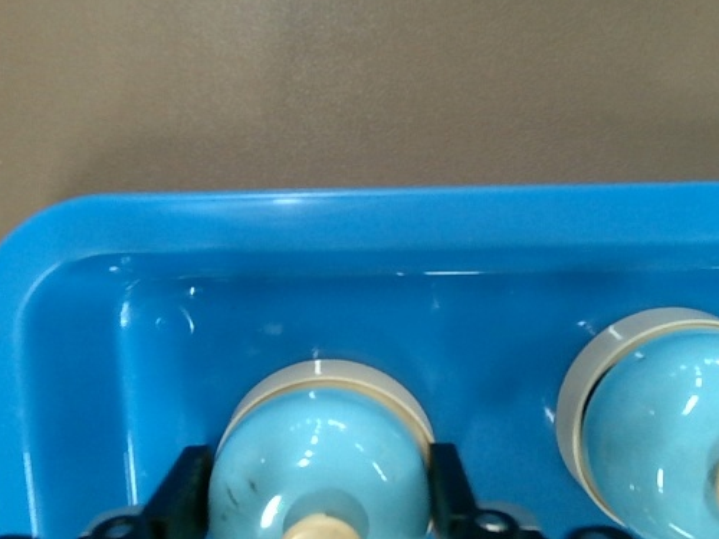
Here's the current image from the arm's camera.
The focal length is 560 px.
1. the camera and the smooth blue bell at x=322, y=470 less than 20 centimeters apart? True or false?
True.
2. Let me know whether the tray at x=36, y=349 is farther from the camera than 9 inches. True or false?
False.
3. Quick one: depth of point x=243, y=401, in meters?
It's roughly 0.158 meters from the lens.
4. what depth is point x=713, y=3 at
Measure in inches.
Somewhere near 6.0 inches.
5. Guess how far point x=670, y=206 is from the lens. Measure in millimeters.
The depth is 129 millimeters.
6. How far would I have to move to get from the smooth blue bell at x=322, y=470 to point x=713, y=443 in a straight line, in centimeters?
That's roughly 9.0 centimeters.
